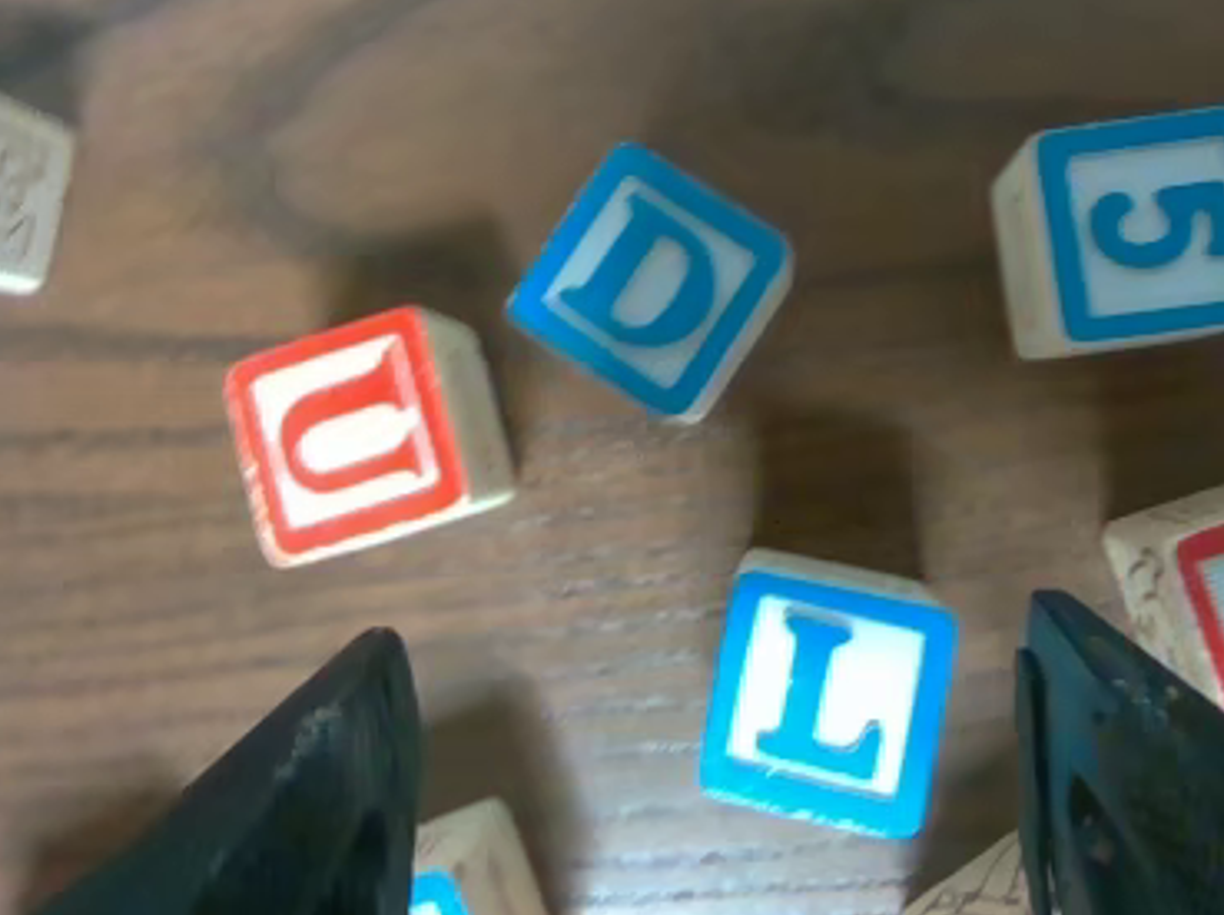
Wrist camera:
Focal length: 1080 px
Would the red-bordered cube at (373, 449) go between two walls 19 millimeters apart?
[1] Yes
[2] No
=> 2
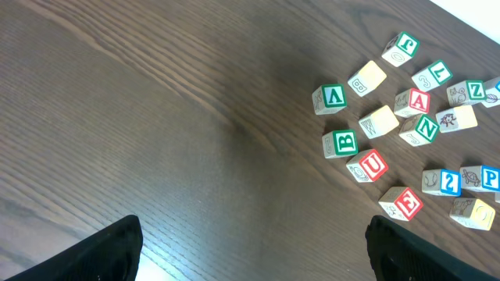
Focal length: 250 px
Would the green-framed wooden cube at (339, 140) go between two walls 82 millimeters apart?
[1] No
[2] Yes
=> 2
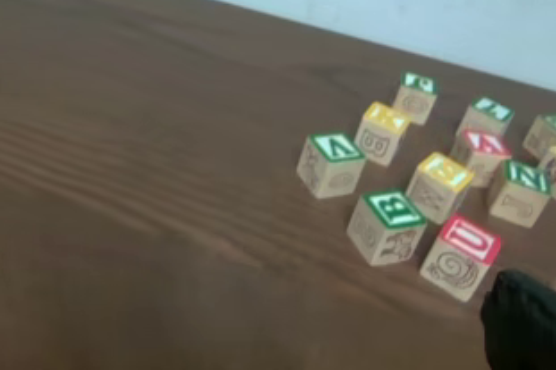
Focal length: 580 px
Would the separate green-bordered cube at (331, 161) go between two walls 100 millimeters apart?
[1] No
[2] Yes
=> 2
